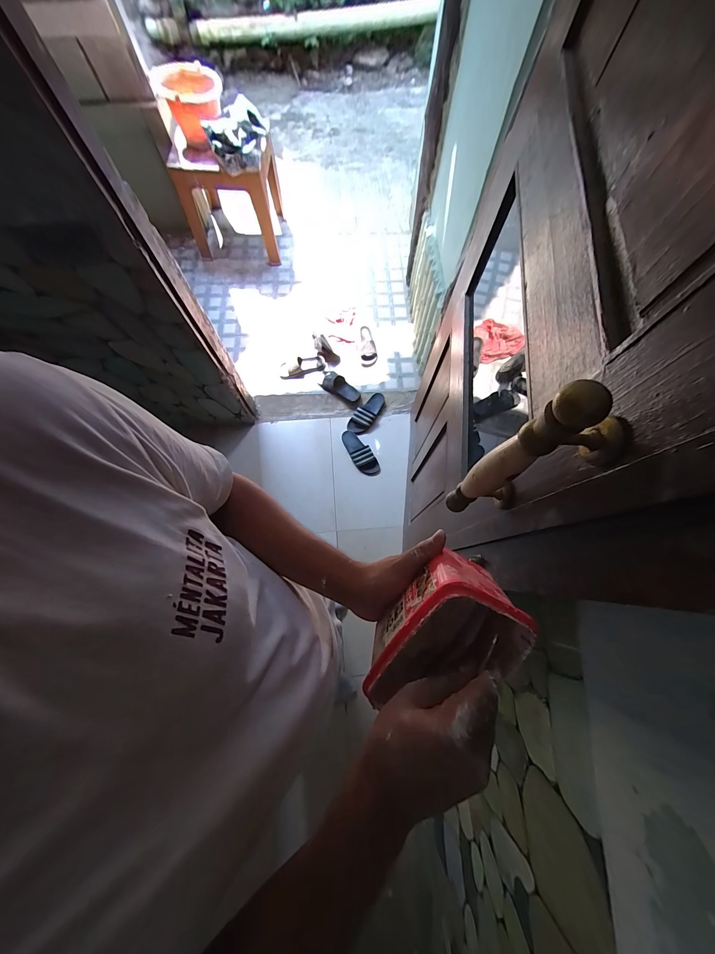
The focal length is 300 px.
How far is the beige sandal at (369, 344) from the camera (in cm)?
175.1
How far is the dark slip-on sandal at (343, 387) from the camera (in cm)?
167.0
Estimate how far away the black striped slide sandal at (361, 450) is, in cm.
156.3
